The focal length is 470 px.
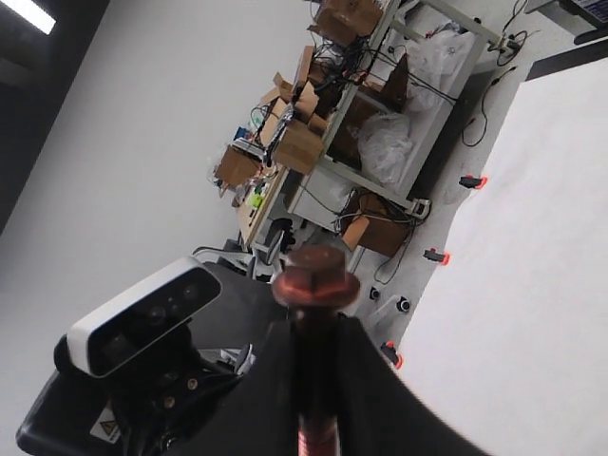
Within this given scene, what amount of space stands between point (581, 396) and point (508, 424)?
0.289 ft

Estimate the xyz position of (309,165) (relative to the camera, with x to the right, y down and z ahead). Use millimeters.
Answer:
(4, -193, 2192)

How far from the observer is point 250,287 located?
253.4 cm

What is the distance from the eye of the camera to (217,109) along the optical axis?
11.856ft

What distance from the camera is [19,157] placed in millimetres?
3593

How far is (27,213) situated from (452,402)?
12.329 feet

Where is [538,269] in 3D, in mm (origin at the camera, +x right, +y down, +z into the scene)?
(251, 69, 510)

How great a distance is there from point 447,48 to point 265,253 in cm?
165.3

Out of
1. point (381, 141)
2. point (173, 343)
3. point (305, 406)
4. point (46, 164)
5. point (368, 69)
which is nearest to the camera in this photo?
point (305, 406)

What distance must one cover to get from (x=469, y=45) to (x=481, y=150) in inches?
21.65

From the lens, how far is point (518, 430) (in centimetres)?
44.5

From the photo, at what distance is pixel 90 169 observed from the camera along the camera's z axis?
11.633ft

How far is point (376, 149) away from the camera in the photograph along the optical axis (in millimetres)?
2603

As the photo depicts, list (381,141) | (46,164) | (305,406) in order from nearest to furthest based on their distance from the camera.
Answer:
(305,406) < (381,141) < (46,164)

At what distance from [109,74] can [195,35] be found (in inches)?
27.90

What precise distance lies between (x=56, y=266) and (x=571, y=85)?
3767mm

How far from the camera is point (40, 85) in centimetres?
356.0

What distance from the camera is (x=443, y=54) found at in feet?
7.850

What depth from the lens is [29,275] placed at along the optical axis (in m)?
3.534

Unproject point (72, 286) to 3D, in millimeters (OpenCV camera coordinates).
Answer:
(-1803, 611, 3571)

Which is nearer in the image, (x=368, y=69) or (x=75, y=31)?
(x=368, y=69)

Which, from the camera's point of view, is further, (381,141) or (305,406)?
(381,141)

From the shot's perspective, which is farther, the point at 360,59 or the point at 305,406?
the point at 360,59
